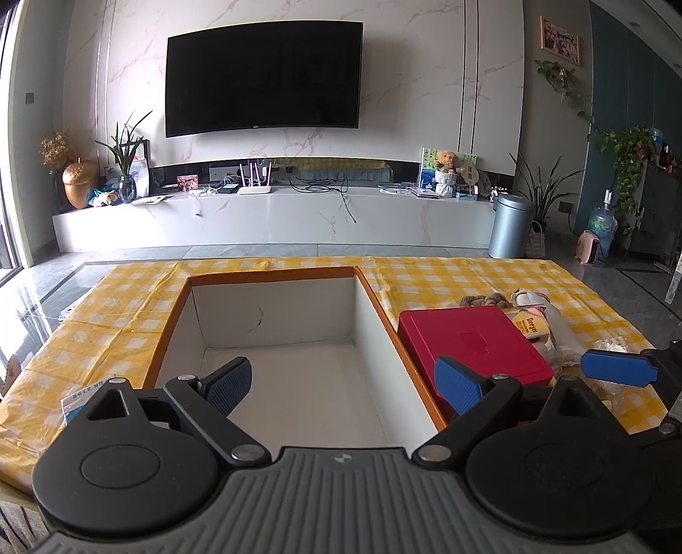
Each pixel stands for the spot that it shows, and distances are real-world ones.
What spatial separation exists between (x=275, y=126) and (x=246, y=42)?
22.43 inches

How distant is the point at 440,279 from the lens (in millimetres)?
612

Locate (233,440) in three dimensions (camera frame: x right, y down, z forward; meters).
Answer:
(-0.025, 0.035, 0.064)

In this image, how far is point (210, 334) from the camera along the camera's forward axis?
393 millimetres

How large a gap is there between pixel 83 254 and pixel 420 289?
7.297 ft

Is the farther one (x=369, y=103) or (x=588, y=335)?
(x=369, y=103)

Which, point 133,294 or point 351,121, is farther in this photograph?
point 351,121

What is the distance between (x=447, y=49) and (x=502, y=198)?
3.326 ft

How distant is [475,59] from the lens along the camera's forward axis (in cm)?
153.9

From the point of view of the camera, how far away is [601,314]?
1.655ft

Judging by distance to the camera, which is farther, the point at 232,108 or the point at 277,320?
the point at 232,108

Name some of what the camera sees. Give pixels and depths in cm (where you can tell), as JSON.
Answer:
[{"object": "small printed packet", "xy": [81, 399]}, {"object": "plush", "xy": [482, 301]}, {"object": "large open box", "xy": [277, 311], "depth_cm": 40.4}, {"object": "checked tablecloth", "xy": [448, 277], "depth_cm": 62.4}]

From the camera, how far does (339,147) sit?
1813 mm

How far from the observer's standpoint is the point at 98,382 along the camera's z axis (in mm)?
314

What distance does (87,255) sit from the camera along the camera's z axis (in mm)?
1633

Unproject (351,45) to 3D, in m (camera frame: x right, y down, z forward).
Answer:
(0.049, -1.340, 1.418)

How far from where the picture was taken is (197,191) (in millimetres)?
1727

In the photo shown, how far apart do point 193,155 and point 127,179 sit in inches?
18.33
